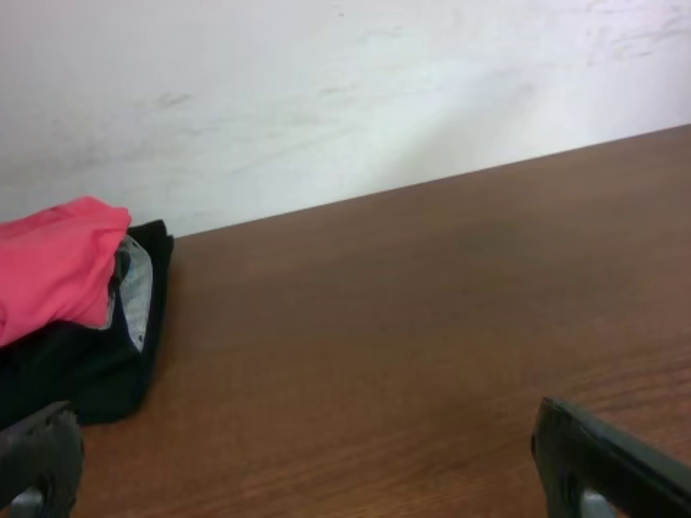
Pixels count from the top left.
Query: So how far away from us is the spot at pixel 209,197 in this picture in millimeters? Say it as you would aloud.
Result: six hundred two millimetres
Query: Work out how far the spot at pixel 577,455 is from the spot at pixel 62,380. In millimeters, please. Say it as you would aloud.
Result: three hundred fifty-eight millimetres
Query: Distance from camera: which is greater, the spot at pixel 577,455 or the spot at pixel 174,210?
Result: the spot at pixel 174,210
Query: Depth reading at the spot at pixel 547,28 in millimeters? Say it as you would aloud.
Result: six hundred nine millimetres
